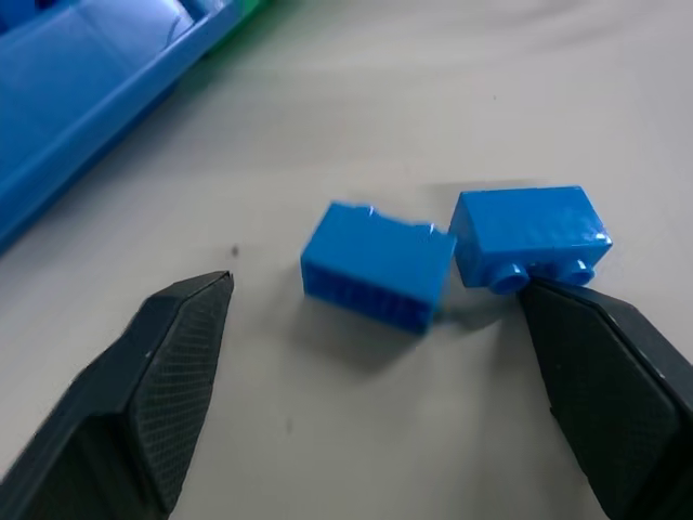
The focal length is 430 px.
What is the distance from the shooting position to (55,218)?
0.434 ft

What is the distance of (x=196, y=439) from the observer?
8.2 cm

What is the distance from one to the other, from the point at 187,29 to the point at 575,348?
0.140 metres

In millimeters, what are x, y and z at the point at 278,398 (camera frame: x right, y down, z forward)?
(-15, 31, 97)

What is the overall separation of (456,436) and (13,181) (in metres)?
0.115

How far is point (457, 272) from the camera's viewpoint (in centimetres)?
11.3

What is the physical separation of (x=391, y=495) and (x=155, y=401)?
50 millimetres

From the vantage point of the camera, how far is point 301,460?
0.291 feet

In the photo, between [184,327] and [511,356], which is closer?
[184,327]

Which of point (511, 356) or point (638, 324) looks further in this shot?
point (511, 356)

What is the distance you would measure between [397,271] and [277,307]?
1.34 inches

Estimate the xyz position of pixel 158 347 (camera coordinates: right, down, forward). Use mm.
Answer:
(-28, 13, 64)

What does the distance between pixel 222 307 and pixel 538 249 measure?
2.96 inches

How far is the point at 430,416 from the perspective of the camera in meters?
0.093

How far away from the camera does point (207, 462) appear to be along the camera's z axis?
0.288ft

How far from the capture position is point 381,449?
9.0 centimetres

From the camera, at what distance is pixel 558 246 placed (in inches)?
3.73

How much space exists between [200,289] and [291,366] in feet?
0.098

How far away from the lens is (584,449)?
0.075 metres

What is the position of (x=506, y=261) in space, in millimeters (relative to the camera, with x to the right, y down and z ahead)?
(37, 0, 98)

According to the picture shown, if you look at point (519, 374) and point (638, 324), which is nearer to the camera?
point (638, 324)
